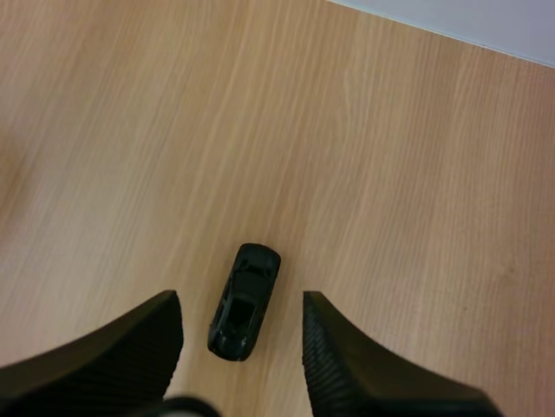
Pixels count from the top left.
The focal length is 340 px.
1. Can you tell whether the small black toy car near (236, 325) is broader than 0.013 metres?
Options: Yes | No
Yes
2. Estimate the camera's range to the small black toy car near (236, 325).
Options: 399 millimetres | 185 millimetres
185 millimetres
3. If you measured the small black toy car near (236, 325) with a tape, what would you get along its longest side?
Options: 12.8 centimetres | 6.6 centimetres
6.6 centimetres
